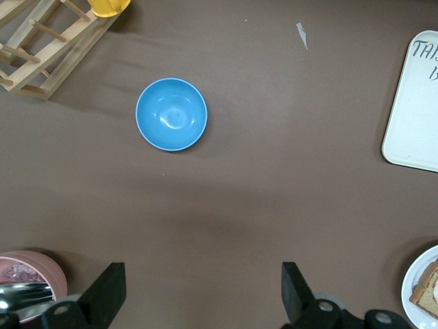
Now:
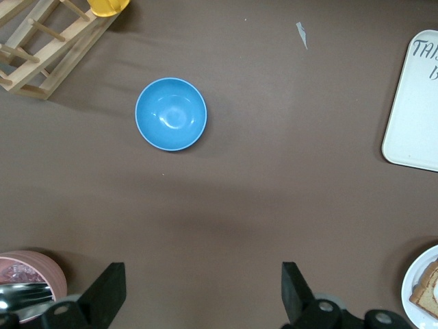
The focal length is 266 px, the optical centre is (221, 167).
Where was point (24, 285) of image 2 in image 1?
[24, 285]
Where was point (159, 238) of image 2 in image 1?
[160, 238]
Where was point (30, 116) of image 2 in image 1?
[31, 117]
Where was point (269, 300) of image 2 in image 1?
[270, 300]
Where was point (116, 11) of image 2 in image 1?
[117, 11]
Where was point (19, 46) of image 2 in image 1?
[20, 46]
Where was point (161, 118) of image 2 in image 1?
[161, 118]
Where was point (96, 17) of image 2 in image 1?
[96, 17]
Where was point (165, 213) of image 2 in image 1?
[165, 213]
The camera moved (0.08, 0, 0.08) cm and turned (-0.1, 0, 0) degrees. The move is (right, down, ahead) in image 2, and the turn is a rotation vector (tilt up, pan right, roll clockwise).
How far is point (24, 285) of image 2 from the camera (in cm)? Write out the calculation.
In image 1: (24, 285)
Lens distortion: small
Without the rotation = (24, 285) rotated by (0.1, 0, 0) degrees = (24, 284)
Shift in y = 284 - 285 = -1 px, too small to triangulate
Depth ≈ 54.8 cm
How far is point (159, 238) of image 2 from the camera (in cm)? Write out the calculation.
In image 1: (160, 238)
Lens distortion: small
Without the rotation = (160, 238) rotated by (0.1, 0, 0) degrees = (160, 238)
Shift in x = 160 - 159 = 1 px, too small to triangulate
Depth ≈ 57.7 cm
